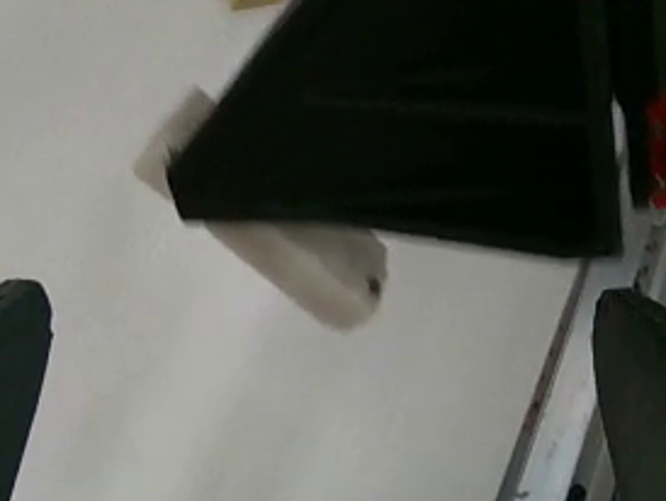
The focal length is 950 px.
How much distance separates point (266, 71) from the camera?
0.153m

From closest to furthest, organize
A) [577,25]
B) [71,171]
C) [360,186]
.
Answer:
[577,25] → [360,186] → [71,171]

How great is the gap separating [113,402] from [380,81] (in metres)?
0.195

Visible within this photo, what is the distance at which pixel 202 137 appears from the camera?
164mm

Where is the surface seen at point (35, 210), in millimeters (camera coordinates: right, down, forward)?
(-100, -14, 321)

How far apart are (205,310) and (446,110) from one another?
7.75 inches

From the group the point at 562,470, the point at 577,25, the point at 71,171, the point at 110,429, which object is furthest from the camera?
the point at 562,470

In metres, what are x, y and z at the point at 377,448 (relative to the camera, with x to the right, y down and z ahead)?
(0.016, 0.068, 0.333)

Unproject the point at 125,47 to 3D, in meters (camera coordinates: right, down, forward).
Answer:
(-0.076, -0.075, 0.348)

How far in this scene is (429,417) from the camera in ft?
1.123

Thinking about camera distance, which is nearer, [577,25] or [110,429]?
[577,25]

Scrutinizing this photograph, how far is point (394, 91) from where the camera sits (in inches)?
5.84

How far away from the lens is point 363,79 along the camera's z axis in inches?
5.86

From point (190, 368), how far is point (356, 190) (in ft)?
0.575

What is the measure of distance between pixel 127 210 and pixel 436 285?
11.7cm

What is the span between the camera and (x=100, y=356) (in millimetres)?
313

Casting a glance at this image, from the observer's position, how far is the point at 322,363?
0.336 metres

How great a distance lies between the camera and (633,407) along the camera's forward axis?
0.418 ft

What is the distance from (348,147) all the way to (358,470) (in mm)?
195

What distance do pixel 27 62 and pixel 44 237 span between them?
0.214 feet

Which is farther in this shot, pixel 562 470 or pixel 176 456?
pixel 562 470

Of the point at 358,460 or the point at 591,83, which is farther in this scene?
the point at 358,460

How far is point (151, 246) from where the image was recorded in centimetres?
32.9
